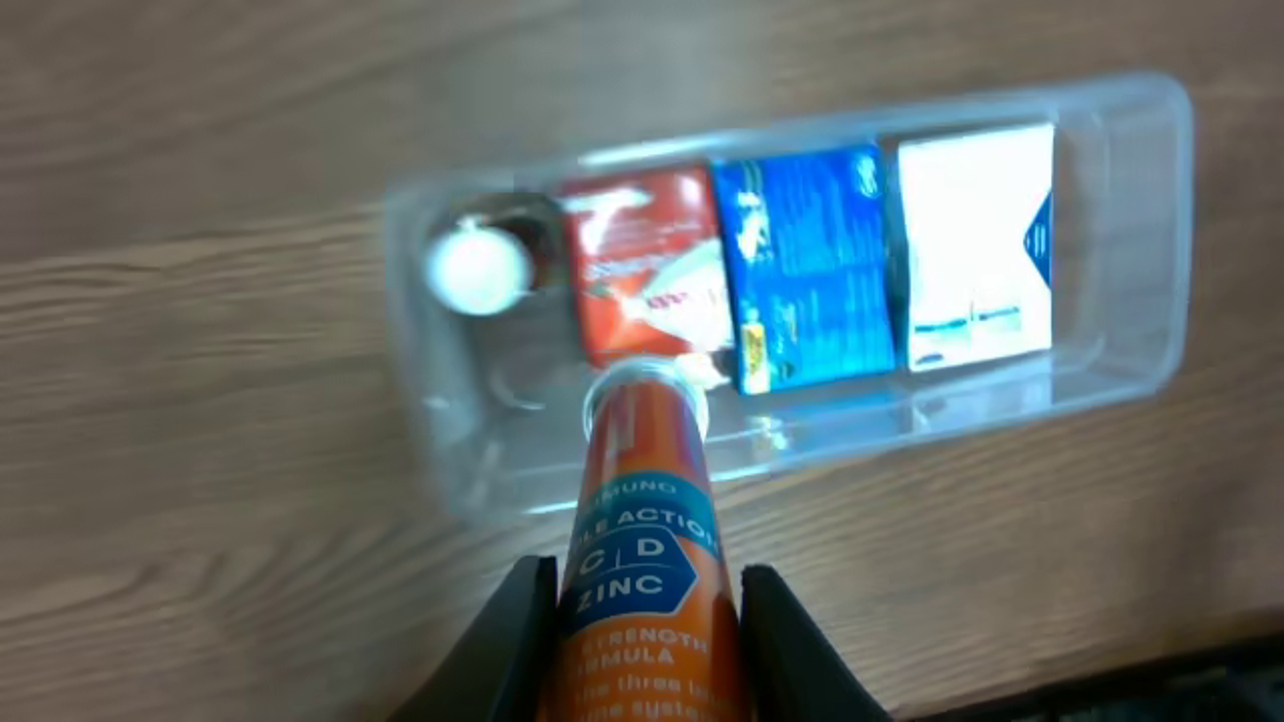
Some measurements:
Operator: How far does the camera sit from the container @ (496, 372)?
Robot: 34.2 centimeters
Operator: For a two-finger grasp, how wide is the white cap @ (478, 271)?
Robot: 3.3 centimeters
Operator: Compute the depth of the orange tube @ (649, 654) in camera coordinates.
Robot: 7.2 centimeters
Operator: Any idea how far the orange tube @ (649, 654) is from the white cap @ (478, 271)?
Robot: 17.0 centimeters
